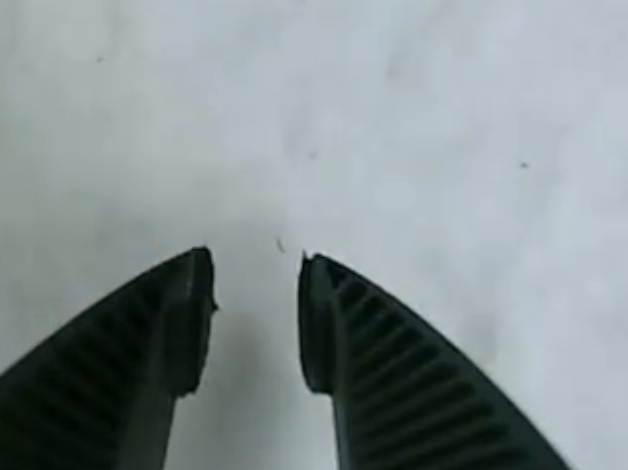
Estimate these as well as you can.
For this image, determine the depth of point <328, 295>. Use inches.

4.7

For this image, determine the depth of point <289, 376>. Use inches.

6.4

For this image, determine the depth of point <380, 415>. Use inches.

3.9

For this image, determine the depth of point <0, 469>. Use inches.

3.7

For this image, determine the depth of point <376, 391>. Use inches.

4.0

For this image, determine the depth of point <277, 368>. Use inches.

6.4

